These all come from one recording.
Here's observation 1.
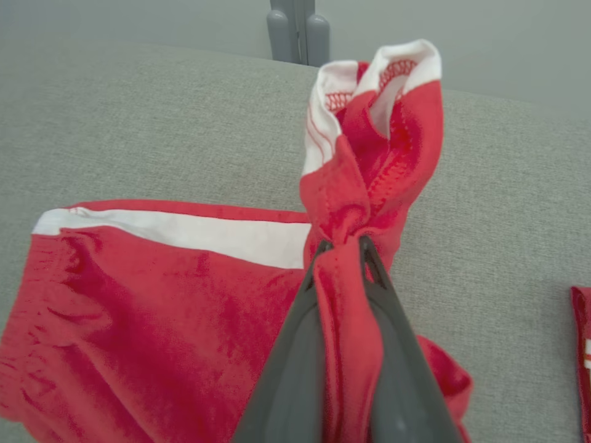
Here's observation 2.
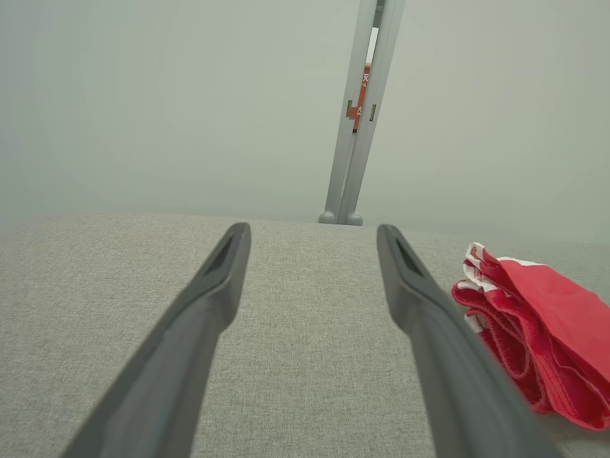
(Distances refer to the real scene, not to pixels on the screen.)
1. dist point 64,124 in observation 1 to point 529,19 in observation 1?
606mm
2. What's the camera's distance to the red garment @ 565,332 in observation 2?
221mm
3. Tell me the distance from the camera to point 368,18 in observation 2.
582mm
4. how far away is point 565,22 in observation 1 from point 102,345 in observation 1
654mm
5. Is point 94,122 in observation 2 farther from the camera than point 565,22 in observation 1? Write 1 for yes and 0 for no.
1
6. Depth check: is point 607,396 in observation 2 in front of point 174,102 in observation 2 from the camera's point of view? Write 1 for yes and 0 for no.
1
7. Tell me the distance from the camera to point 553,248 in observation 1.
199mm
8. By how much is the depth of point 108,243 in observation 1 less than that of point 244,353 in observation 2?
83mm
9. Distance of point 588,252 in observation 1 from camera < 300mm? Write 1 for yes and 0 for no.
1
